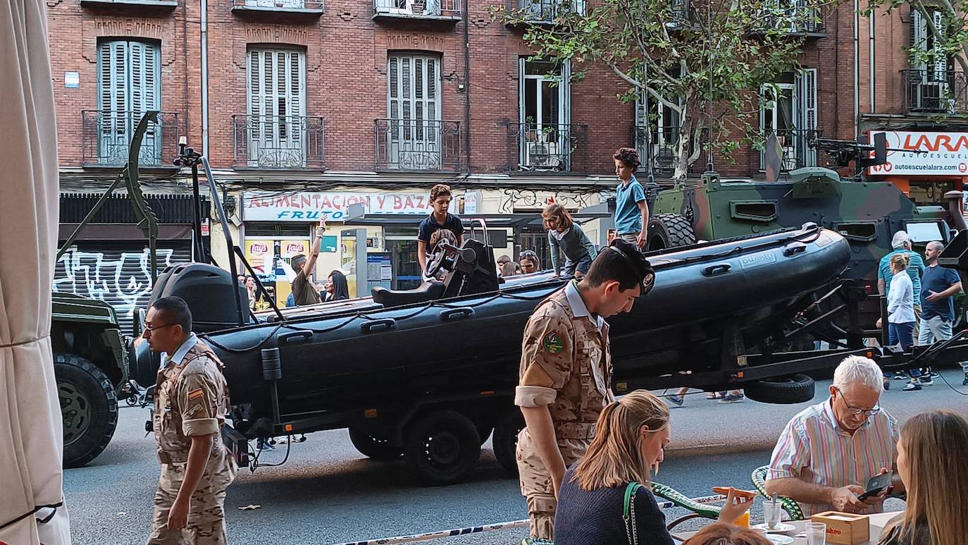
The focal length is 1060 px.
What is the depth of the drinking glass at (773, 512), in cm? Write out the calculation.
Edge pixels: (771, 499), (774, 529)
Physical size ≈ 12.3 cm
Size in pixels = sqrt((774 - 771)^2 + (529 - 499)^2) = 30 px
Distance = focal length * physical size / size in pixels = 1060 * 12.3 / 30 = 434.6 cm
